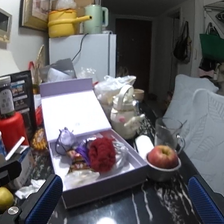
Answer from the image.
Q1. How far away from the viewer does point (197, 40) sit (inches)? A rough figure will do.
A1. about 68 in

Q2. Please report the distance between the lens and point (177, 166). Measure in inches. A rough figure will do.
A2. about 14 in

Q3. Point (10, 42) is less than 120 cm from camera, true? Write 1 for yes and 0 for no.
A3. 1

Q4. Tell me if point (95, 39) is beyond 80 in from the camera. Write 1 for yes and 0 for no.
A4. 0

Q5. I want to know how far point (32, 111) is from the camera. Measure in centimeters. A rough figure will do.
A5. about 55 cm

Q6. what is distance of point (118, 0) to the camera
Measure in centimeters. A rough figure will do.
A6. about 241 cm

